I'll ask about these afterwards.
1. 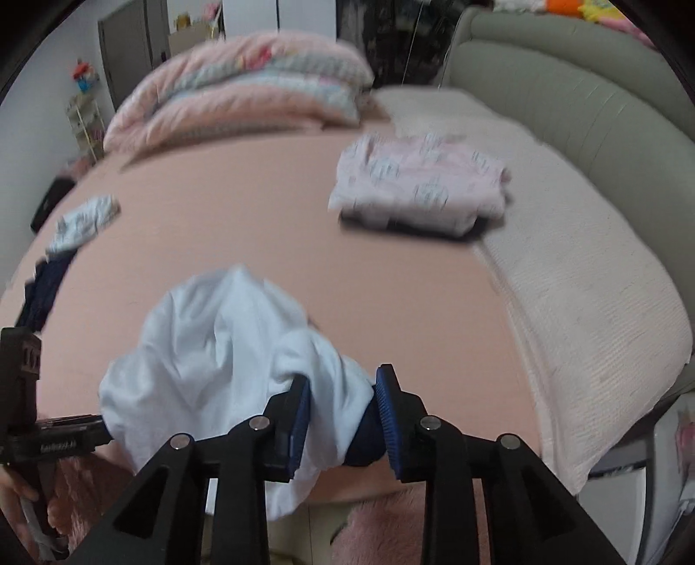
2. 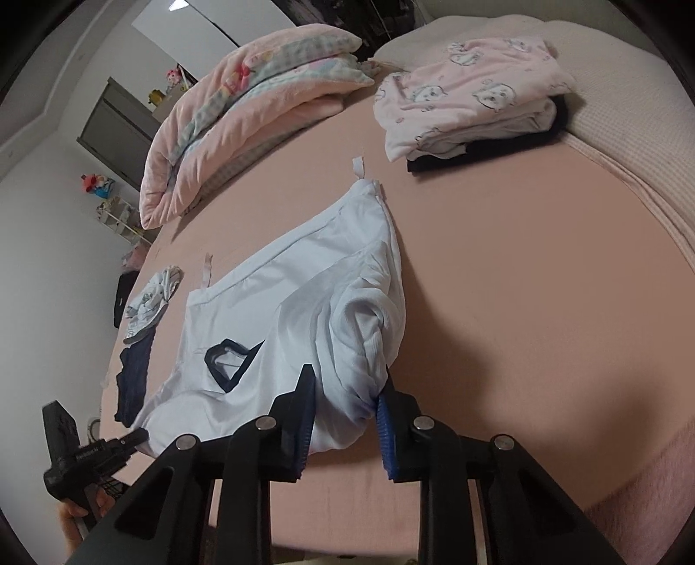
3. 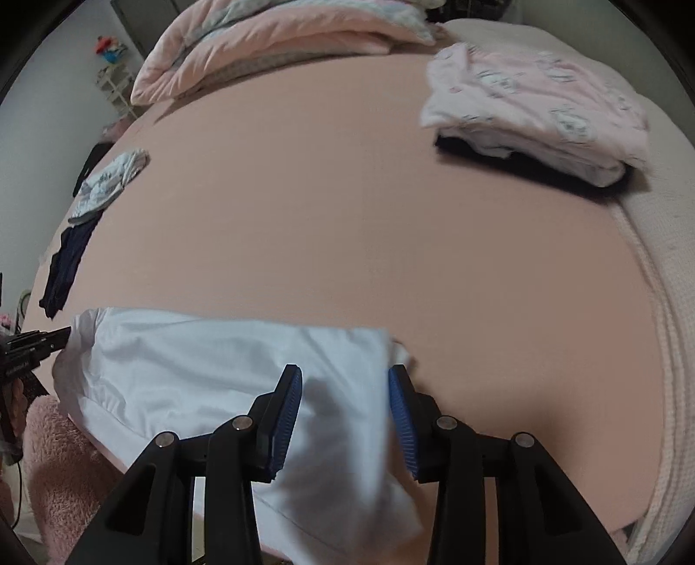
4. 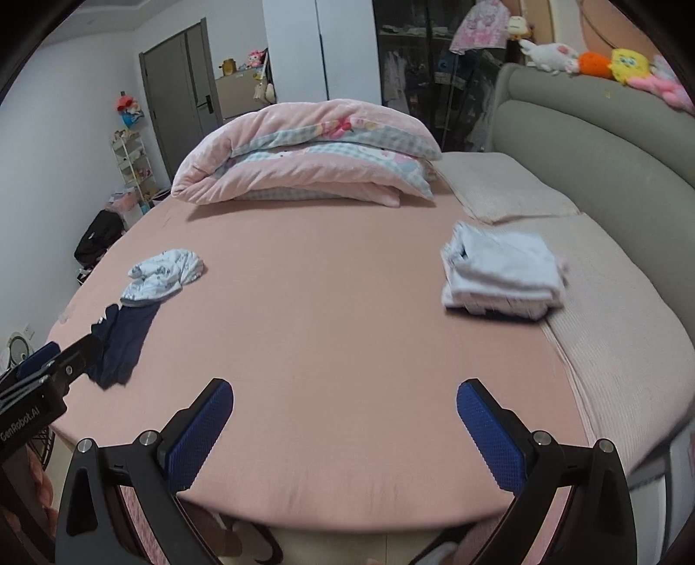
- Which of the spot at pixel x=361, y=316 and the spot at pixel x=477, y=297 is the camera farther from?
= spot at pixel x=361, y=316
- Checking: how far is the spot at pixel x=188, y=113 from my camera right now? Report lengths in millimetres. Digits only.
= 1811
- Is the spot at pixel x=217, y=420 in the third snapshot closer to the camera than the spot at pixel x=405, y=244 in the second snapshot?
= yes
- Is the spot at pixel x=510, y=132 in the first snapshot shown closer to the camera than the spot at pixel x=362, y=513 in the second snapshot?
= no
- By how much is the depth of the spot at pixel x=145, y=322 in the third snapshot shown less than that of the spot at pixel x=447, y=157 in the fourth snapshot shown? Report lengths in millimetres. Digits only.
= 831
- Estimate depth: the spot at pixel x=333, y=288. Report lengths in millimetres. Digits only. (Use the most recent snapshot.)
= 553
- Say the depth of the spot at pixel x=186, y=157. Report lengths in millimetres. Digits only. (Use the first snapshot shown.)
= 626
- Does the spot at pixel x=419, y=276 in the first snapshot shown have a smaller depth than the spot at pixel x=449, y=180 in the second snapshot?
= no
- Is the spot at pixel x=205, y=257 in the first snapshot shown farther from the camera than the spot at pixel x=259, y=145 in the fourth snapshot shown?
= no
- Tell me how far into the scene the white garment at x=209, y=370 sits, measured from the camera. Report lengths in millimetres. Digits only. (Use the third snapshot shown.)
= 163
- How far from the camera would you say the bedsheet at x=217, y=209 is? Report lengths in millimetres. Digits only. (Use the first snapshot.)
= 441
